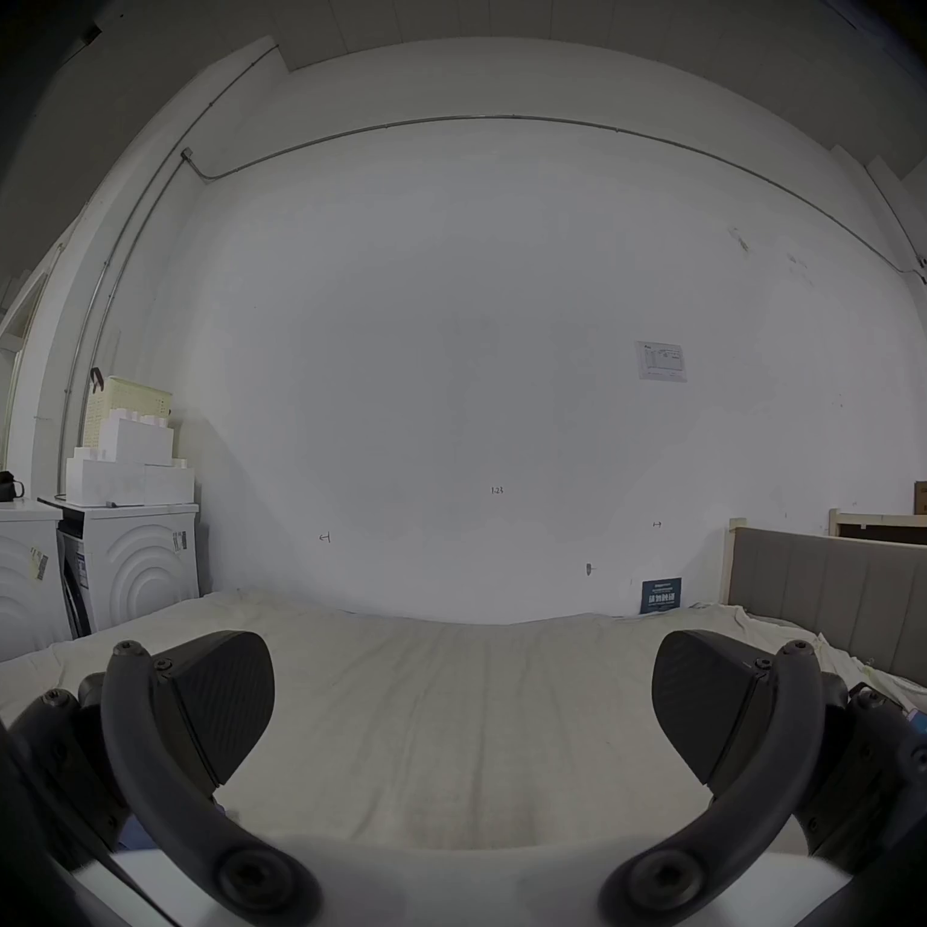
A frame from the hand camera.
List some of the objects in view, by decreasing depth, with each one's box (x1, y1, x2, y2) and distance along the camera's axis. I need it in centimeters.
dark blue sign: [640, 578, 681, 614], 111.4 cm
white foam block: [144, 465, 194, 505], 101.2 cm

